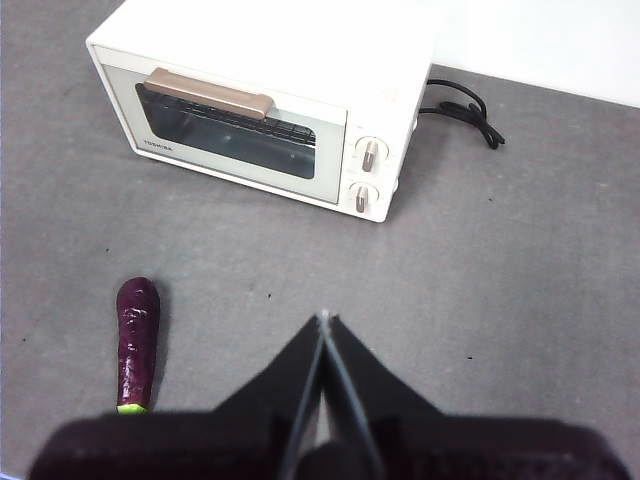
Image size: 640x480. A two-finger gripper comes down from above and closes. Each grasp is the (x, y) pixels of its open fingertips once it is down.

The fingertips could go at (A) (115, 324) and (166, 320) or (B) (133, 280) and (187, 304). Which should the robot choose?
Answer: A

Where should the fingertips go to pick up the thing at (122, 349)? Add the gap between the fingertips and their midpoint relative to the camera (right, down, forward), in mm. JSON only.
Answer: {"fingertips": [[114, 347], [167, 340]], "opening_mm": 56, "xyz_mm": [-207, 117, 502]}

